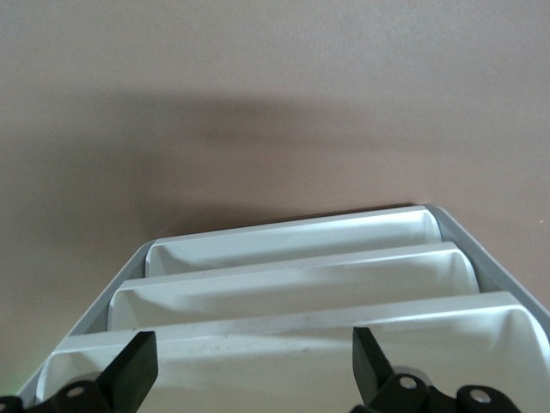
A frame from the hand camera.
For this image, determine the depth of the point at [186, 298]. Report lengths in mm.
Around 248 mm.
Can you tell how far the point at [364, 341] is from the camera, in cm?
The depth is 13.3 cm.
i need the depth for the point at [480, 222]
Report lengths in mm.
Estimated at 311 mm.
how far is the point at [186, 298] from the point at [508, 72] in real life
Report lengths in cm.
My estimate is 30.2 cm.
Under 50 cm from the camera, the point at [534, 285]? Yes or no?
yes
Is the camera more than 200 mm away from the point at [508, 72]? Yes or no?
yes
